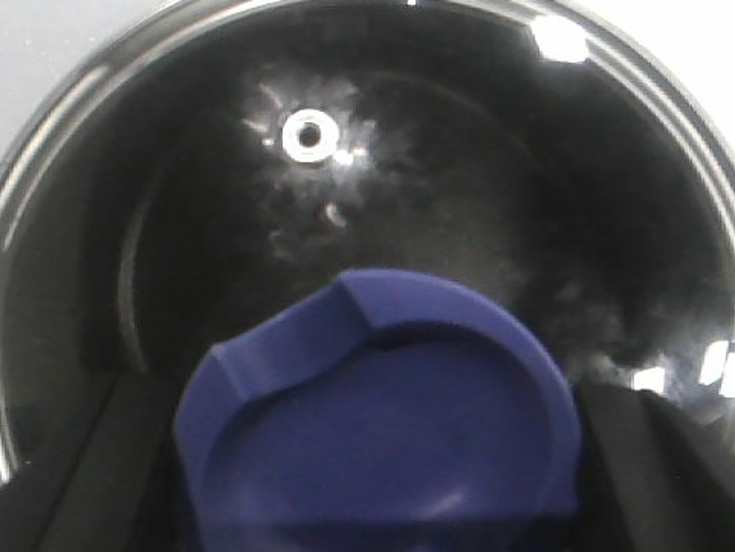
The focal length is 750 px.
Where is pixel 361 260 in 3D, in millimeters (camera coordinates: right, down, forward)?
(-2, -5, 259)

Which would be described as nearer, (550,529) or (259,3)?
(550,529)

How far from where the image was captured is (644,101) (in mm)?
155

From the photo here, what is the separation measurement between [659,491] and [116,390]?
2.80 inches

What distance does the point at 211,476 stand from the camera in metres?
0.099

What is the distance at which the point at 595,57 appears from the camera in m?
0.154

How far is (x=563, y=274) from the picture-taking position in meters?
0.245

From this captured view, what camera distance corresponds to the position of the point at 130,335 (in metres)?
0.235

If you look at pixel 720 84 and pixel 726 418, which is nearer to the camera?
pixel 726 418

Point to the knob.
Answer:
(382, 442)

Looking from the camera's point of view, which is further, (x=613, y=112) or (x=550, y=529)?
(x=613, y=112)

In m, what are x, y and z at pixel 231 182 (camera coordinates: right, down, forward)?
(-0.044, -0.030, 0.242)

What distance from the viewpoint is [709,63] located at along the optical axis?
241 mm

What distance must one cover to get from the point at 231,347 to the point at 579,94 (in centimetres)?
10.6

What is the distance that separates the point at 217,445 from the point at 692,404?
12.4cm

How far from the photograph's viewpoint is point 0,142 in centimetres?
24.1

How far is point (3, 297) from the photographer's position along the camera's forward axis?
160mm

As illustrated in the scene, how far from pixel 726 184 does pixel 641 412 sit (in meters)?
0.076
